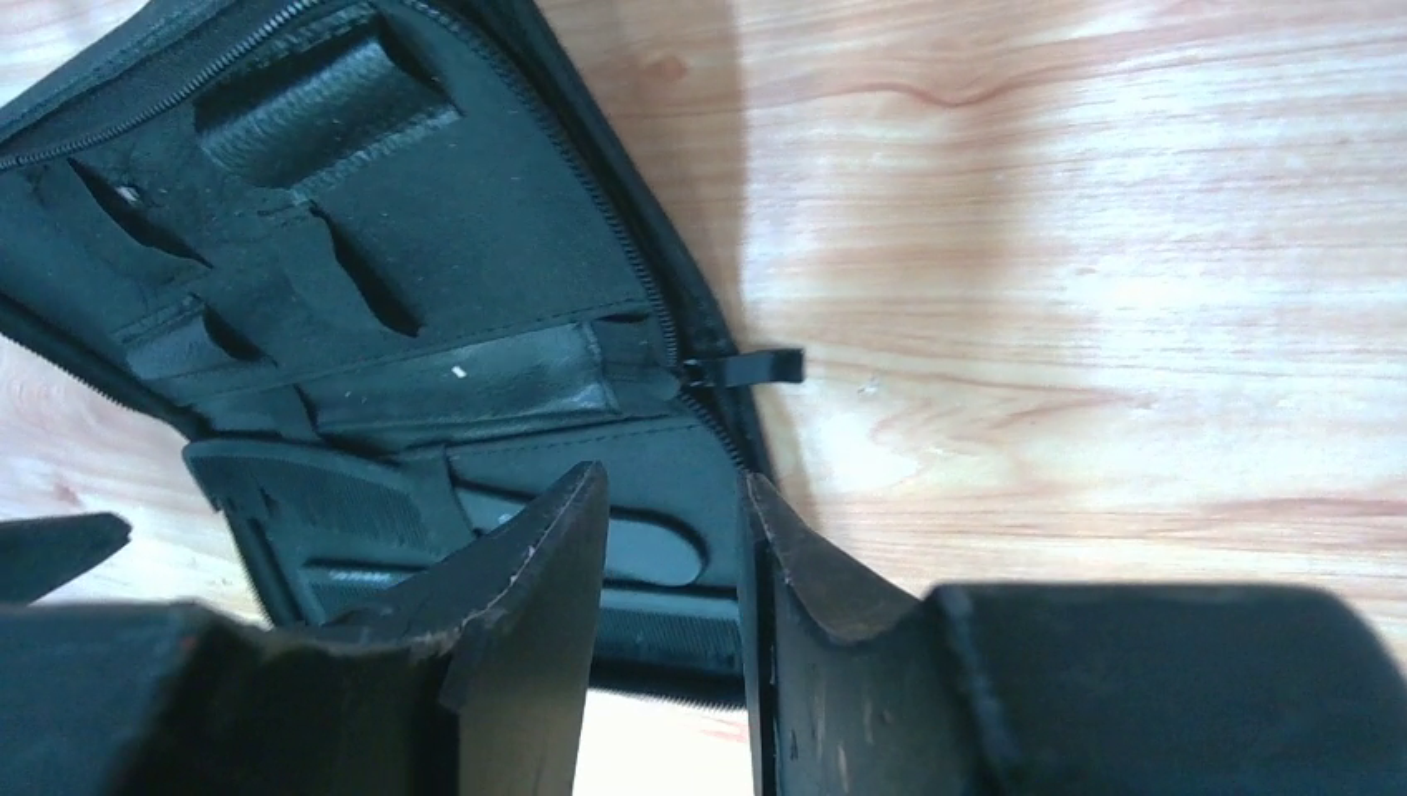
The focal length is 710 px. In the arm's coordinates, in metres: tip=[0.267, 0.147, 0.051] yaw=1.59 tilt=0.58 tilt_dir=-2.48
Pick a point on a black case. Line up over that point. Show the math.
Black case: pixel (344, 257)
Where the gripper would land: (716, 422)
Error right in the picture ≈ -0.093 m
Error up in the picture ≈ 0.037 m
Picture right, in the arm's axes = (cos(yaw), sin(yaw)) = (cos(1.59), sin(1.59)) = (-0.019, 1.000)
Picture up, in the arm's axes = (-sin(yaw), cos(yaw)) = (-1.000, -0.019)
Move = error right × picture right + error up × picture up = -0.093 × (-0.019, 1.000) + 0.037 × (-1.000, -0.019) = (-0.035, -0.094) m
New position = tip + move = (0.267, 0.147) + (-0.035, -0.094) = (0.232, 0.053) m
Distance to move = √((-0.035)² + (-0.094)²) = 0.100 m
Lined up already (within 0.02 m)? 0.100 ≥ 0.02, so no
